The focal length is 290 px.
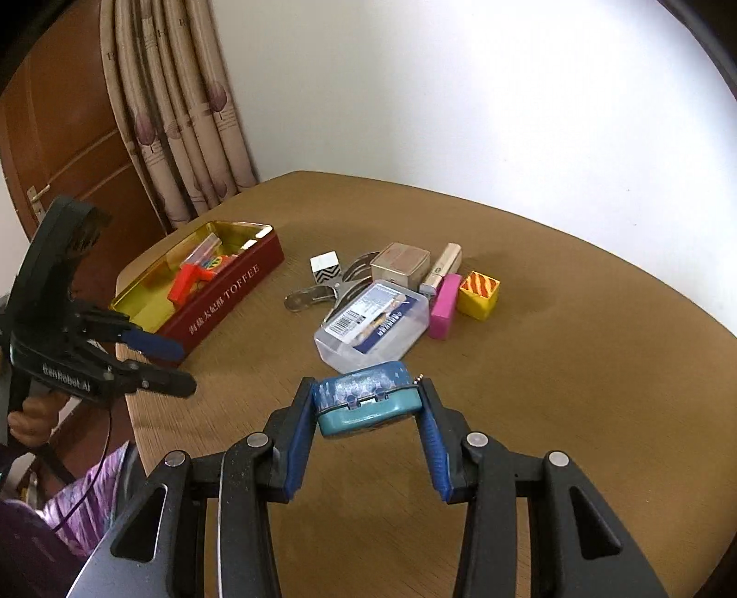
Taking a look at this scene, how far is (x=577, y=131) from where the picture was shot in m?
0.249

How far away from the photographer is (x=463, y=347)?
0.231 metres

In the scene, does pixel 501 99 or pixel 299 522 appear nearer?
pixel 299 522

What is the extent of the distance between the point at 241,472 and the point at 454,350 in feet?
0.663

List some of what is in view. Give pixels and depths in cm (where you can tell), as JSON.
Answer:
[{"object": "small teal tin", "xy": [368, 403], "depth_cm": 9.3}, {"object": "clear plastic box", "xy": [373, 322]}, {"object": "table", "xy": [575, 369], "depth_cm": 19.1}, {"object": "red toffee tin", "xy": [219, 299], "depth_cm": 30.0}]

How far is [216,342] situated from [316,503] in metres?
0.206

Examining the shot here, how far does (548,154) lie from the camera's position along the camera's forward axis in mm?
305

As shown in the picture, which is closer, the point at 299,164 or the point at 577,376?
the point at 577,376

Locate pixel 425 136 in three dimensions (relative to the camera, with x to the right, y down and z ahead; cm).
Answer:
(10.1, -28.8, 43.7)

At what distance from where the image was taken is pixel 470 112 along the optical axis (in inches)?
13.83

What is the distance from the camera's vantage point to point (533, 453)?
153 millimetres

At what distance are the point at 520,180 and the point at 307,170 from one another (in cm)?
59.6

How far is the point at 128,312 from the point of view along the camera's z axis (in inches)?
12.94

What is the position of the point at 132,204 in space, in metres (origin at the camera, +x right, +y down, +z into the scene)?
(-0.893, -0.370, 0.762)

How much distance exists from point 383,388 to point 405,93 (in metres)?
0.502

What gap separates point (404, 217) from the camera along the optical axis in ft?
1.383

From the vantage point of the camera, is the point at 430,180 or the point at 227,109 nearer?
the point at 430,180

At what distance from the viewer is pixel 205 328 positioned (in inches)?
11.29
